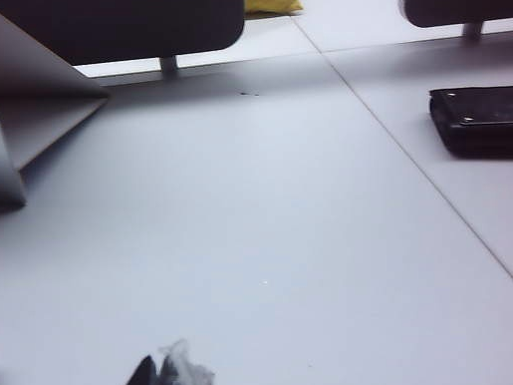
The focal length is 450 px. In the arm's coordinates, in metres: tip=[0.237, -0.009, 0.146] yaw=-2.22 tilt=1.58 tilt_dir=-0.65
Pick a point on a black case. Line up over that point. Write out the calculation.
Black case: at (472, 118)
Where the gripper would land: below the image
Offset right in the image ≈ 0.223 m
Offset up in the image ≈ 0.297 m
Image right, in the arm's axes = (cos(yaw), sin(yaw)) = (cos(-2.22), sin(-2.22)) = (-0.605, -0.797)
Image up, in the arm's axes = (-sin(yaw), cos(yaw)) = (0.797, -0.605)
Move = offset right × image right + offset up × image up = 0.223 × (-0.605, -0.797) + 0.297 × (0.797, -0.605) = (0.102, -0.357) m
Goal = tip + move = (0.237, -0.009) + (0.102, -0.357) = (0.339, -0.366) m
Distance to move = √(0.102² + (-0.357)²) = 0.371 m
Lined up already (within 0.02 m)? 0.371 ≥ 0.02, so no
